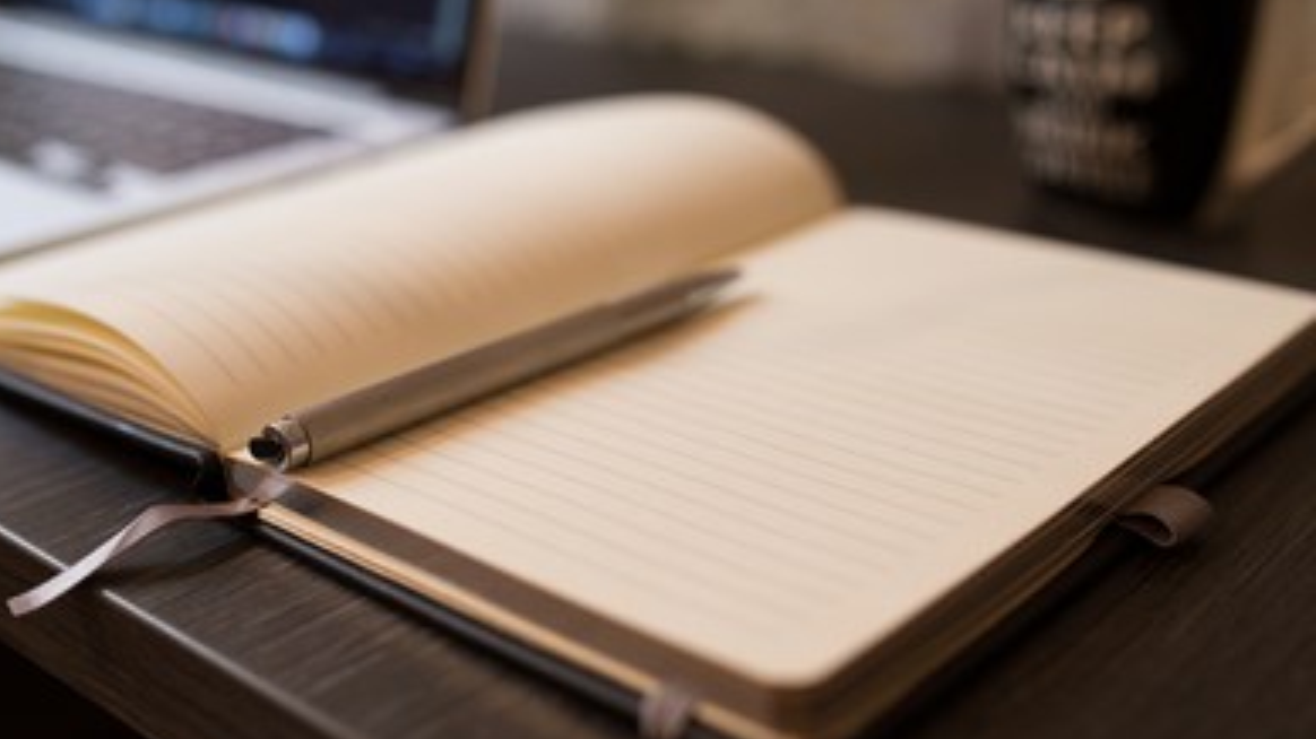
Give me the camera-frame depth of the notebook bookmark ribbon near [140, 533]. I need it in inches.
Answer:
16.5
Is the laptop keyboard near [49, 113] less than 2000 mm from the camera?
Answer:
Yes
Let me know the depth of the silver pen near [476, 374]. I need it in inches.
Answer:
18.1
